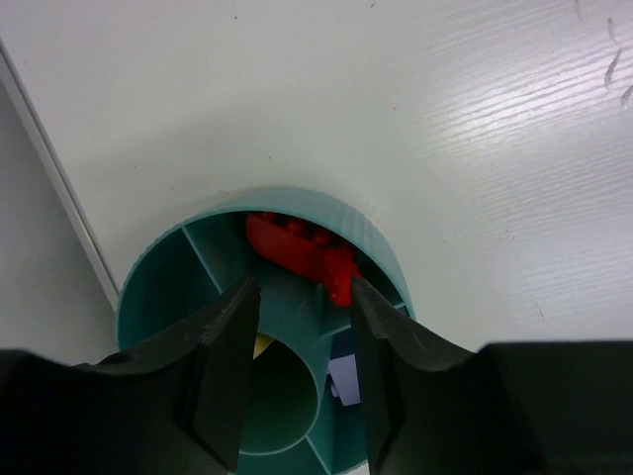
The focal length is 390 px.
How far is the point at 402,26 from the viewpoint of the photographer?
222 millimetres

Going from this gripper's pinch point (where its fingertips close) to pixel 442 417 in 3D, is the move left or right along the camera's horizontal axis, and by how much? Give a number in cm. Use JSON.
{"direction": "right", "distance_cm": 2.2}

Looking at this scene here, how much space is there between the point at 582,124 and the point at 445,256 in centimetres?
11.0

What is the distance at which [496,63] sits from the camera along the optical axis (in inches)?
8.69

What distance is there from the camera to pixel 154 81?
24.7cm

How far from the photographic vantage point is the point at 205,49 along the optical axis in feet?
0.78

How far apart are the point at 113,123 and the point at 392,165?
0.613 feet

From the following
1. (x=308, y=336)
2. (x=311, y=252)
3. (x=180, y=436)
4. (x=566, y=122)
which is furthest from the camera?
(x=566, y=122)

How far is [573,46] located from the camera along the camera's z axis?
0.702ft

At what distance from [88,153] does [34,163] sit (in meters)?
0.11

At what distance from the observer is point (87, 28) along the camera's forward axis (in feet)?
0.80

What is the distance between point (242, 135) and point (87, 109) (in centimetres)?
10.8

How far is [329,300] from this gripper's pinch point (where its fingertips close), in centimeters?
5.3

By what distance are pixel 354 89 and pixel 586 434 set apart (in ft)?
0.76

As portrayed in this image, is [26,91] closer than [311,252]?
No

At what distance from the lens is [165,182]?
264 millimetres

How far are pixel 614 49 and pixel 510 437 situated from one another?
26.2cm

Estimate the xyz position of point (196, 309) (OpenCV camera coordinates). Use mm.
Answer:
(-83, 48, 259)

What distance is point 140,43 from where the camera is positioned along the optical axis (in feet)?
0.79

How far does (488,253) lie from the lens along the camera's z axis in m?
0.25

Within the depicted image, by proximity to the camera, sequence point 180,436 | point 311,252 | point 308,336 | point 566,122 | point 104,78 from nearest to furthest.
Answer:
point 180,436 → point 308,336 → point 311,252 → point 566,122 → point 104,78

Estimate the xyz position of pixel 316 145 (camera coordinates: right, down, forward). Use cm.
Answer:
(-0.3, -5.8, 24.5)

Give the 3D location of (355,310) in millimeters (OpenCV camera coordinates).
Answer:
(11, 22, 116)

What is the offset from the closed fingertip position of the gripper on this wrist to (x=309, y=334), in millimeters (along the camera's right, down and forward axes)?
(2, 23, 18)

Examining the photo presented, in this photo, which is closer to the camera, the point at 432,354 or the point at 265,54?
the point at 432,354

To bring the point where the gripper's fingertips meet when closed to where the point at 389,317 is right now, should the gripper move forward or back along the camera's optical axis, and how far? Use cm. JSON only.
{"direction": "back", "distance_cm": 4.9}

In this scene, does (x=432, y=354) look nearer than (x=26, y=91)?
Yes
